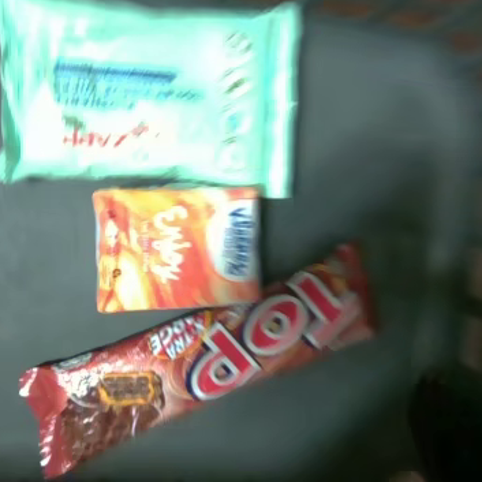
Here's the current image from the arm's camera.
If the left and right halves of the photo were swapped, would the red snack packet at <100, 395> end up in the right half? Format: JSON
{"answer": "yes"}
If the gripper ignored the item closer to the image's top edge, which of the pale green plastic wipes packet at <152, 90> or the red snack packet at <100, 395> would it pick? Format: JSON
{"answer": "the red snack packet"}
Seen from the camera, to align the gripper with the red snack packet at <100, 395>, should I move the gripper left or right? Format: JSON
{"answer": "left"}
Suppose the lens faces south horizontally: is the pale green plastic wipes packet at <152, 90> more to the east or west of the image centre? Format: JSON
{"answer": "east"}
